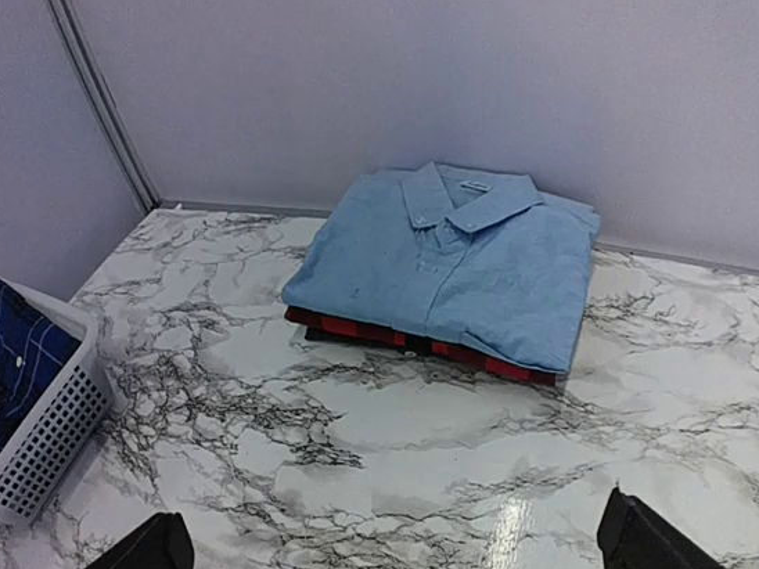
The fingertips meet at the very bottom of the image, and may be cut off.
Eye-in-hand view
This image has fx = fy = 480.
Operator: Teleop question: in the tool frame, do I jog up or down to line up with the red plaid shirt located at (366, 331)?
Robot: down
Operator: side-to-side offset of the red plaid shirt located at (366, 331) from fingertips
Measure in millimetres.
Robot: left 14 mm
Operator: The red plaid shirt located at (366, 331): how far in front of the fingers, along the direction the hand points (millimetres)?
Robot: 325 mm
